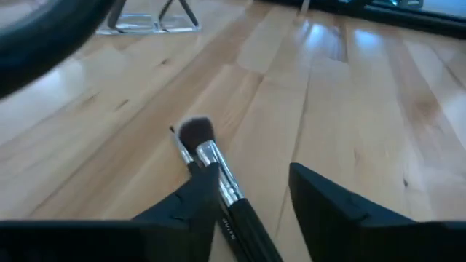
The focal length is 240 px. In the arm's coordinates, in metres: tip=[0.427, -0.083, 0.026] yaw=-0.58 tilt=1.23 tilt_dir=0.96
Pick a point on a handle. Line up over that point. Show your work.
Handle: at (255, 239)
Where the gripper would land: (250, 201)
Offset right in the picture ≈ 0.002 m
Offset up in the picture ≈ -0.019 m
Picture right, in the arm's axes = (cos(yaw), sin(yaw)) = (cos(-0.58), sin(-0.58)) = (0.836, -0.548)
Picture up, in the arm's axes = (-sin(yaw), cos(yaw)) = (0.548, 0.836)
Move = offset right * picture right + offset up * picture up = 0.002 * (0.836, -0.548) + (-0.019) * (0.548, 0.836) = (-0.009, -0.017) m
Target = tip + move = (0.427, -0.083) + (-0.009, -0.017) = (0.418, -0.100) m
Distance to move = sqrt((-0.009)^2 + (-0.017)^2) = 0.019 m
Already lined up (within 0.02 m)? 0.019 < 0.02, so yes
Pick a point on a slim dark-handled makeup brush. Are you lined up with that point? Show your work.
Slim dark-handled makeup brush: at (196, 130)
Where the gripper would land: (250, 201)
Offset right in the picture ≈ -0.033 m
Offset up in the picture ≈ 0.051 m
Picture right, in the arm's axes = (cos(yaw), sin(yaw)) = (cos(-0.58), sin(-0.58)) = (0.836, -0.548)
Picture up, in the arm's axes = (-sin(yaw), cos(yaw)) = (0.548, 0.836)
Move = offset right * picture right + offset up * picture up = -0.033 * (0.836, -0.548) + 0.051 * (0.548, 0.836) = (0.000, 0.061) m
Target = tip + move = (0.427, -0.083) + (0.000, 0.061) = (0.427, -0.022) m
Distance to move = sqrt(0.000^2 + 0.061^2) = 0.061 m
Lined up (within 0.02 m)? 0.061 >= 0.02, so no
